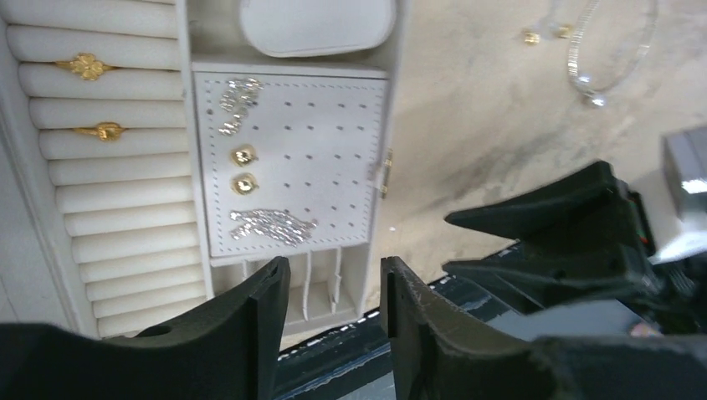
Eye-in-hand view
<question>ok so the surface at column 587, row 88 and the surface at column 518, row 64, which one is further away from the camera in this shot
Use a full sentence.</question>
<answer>Checking the surface at column 587, row 88 against the surface at column 518, row 64, the farther from the camera turns out to be the surface at column 587, row 88.</answer>
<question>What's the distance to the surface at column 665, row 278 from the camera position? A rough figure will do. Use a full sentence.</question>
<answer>Measured from the camera, the surface at column 665, row 278 is 10 inches away.</answer>
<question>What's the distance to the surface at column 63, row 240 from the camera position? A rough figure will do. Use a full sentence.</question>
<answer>The distance between the lens and the surface at column 63, row 240 is 7 inches.</answer>
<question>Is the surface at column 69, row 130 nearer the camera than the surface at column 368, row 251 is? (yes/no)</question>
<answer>yes</answer>
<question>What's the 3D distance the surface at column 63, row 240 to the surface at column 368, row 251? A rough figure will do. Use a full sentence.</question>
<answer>Going straight from the surface at column 63, row 240 to the surface at column 368, row 251 covers 6 inches.</answer>
